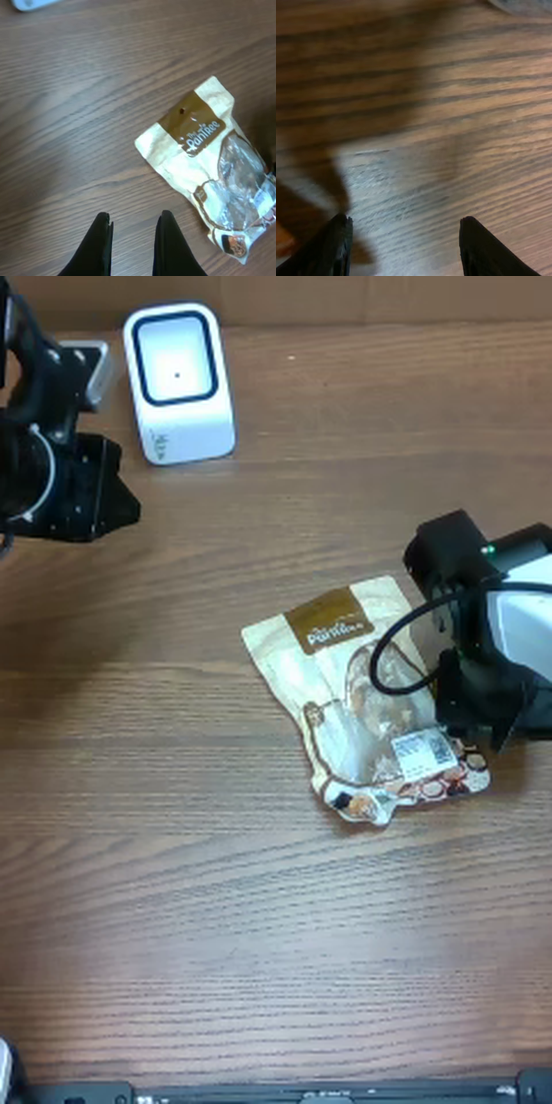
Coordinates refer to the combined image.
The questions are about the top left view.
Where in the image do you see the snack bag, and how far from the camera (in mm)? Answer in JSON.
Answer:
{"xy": [218, 169], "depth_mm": 353}

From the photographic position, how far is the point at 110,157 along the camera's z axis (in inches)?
12.23

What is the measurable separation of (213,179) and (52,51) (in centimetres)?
26.4

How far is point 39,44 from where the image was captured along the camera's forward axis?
0.276m

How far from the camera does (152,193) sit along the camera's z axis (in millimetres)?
334

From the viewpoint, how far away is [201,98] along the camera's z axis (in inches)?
13.92

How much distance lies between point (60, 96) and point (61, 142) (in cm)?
5.5

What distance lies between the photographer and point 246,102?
38.4cm

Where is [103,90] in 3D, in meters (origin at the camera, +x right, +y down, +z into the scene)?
(-0.042, -0.059, 0.305)

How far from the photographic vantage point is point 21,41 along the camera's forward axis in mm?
269

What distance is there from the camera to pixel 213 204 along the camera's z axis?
1.151ft

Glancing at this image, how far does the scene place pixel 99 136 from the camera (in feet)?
0.999

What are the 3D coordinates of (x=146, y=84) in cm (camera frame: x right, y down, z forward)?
(1.0, -6.9, 32.5)

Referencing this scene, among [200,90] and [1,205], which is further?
[200,90]

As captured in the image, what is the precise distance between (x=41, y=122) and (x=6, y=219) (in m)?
0.117

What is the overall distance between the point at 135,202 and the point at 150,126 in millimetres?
101

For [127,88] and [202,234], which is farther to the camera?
[202,234]

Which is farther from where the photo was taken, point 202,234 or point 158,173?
point 202,234
